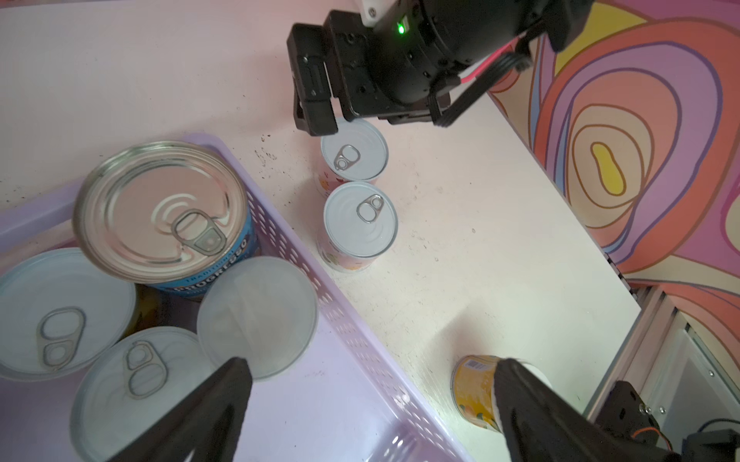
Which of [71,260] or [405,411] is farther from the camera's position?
[405,411]

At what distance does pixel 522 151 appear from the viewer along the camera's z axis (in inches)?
17.87

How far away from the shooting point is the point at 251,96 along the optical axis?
0.323 metres

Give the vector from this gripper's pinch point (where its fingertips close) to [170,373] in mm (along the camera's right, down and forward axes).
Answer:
(-130, 38, 72)

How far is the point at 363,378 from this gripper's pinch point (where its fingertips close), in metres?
0.184

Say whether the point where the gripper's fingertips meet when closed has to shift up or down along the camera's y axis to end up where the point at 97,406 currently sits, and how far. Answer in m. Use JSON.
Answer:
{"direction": "down", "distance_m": 0.050}

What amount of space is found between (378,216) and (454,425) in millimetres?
219

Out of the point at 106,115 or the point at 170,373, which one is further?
the point at 106,115

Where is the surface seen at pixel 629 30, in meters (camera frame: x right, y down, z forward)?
(0.362, -0.258, 0.360)

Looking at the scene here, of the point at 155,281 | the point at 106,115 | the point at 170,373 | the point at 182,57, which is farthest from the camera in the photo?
the point at 182,57

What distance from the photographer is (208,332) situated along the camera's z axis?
163 mm

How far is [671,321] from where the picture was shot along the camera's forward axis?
16.92 inches

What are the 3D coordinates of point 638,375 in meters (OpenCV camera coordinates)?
(0.379, 0.199, 0.366)

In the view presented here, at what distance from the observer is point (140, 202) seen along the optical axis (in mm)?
152

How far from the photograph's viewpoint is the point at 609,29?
376 mm

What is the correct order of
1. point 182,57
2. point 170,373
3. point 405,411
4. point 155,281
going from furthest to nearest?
point 182,57 → point 405,411 → point 170,373 → point 155,281

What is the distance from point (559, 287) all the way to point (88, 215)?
498 millimetres

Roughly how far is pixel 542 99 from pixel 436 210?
0.331 meters

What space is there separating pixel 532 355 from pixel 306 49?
1.294 feet

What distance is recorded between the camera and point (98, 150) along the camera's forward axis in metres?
0.252

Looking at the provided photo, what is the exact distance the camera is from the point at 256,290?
175 millimetres

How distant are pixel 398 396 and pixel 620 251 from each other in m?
0.514

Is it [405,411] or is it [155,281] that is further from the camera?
[405,411]

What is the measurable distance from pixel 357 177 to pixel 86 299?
0.704ft

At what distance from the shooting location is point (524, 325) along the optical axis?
33.7 cm

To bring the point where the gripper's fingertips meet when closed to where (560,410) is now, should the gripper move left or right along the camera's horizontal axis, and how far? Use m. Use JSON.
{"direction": "right", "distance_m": 0.050}

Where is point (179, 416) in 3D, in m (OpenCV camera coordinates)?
(-0.052, 0.048, 0.070)
